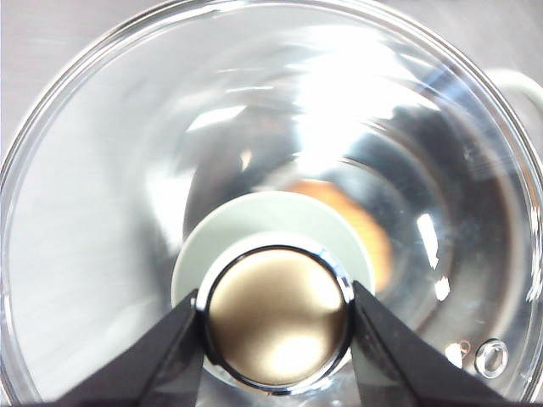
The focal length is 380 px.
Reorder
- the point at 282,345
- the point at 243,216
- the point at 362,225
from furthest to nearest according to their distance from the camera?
1. the point at 362,225
2. the point at 243,216
3. the point at 282,345

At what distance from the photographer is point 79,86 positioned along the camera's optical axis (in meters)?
0.151

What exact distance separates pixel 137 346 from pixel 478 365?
0.164m

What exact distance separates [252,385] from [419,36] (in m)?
0.147

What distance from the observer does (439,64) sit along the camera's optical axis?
168 millimetres

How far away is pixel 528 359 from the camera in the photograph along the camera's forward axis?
17.0 cm

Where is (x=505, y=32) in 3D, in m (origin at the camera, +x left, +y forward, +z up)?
(-0.218, 0.379, 0.167)

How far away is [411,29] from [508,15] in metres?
0.299

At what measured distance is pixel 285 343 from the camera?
10.5cm

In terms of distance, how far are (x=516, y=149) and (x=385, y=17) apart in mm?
83

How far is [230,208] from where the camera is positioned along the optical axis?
0.131m

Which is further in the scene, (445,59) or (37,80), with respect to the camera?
(37,80)

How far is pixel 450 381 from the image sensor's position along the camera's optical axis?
74 mm

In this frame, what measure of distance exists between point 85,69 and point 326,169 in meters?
0.181

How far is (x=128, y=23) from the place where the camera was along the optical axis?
15.3 centimetres

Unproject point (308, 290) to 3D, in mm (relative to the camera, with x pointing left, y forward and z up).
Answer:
(-7, 105, -24)

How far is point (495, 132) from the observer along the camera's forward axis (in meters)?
0.177

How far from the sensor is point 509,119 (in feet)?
0.558

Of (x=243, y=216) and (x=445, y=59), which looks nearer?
(x=243, y=216)

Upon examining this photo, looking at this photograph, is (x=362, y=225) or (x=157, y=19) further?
(x=362, y=225)

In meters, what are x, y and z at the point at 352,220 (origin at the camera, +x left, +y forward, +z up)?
(-0.053, 0.294, -0.014)

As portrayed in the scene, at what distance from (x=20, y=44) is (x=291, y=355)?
41.2 centimetres

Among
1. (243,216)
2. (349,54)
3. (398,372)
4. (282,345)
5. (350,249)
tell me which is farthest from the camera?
(350,249)
